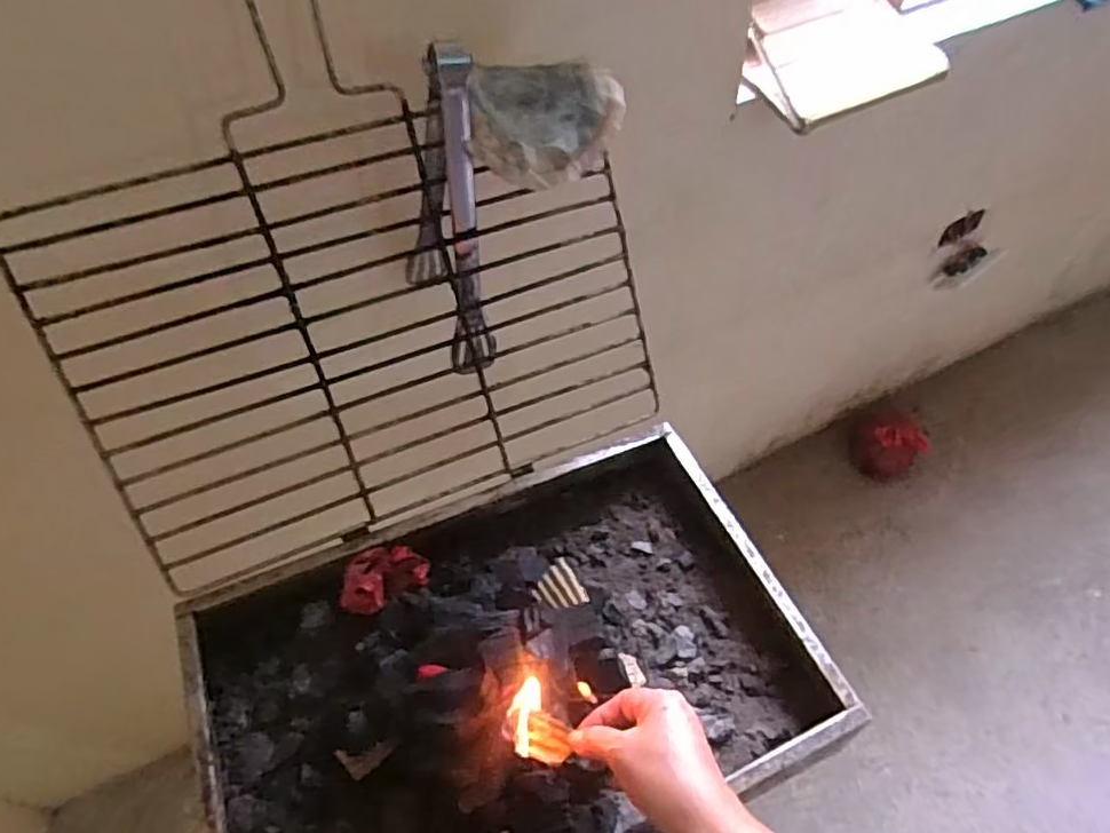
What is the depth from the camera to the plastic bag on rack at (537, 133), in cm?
56.2
